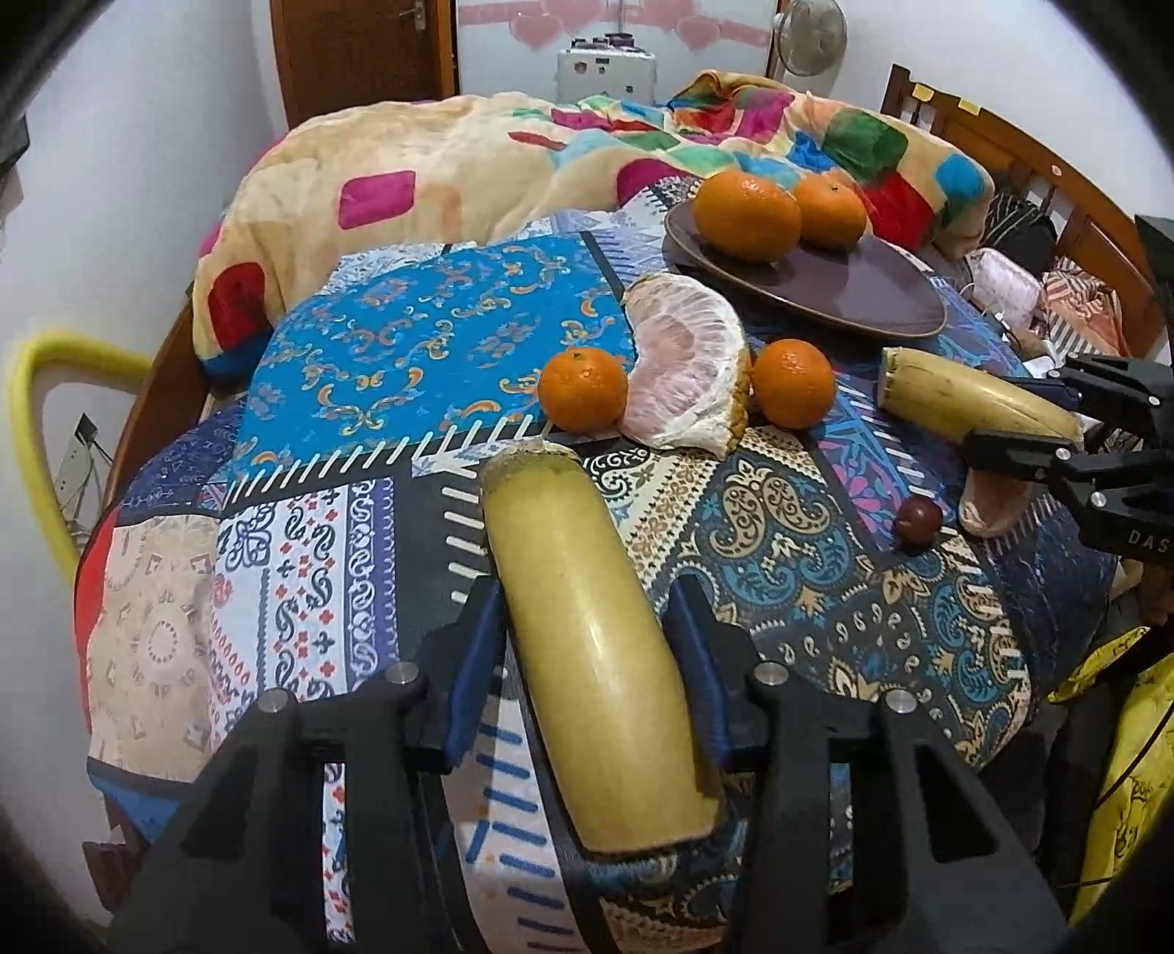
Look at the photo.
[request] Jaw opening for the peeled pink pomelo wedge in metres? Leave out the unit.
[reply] 0.047
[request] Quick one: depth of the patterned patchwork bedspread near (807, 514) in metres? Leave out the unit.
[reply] 0.149
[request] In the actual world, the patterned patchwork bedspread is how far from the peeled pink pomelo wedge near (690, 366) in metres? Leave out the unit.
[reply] 0.072
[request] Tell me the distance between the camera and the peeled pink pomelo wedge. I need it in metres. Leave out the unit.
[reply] 0.170
